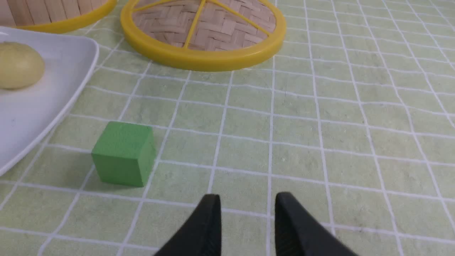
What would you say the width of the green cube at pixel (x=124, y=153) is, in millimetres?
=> 50
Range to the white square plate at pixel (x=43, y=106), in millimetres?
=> 302
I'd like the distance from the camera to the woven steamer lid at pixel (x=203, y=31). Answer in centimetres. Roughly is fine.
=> 39
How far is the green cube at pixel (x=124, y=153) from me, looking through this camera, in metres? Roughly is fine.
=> 0.23
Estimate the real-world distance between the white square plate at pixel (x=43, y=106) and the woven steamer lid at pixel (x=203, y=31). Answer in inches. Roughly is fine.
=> 8
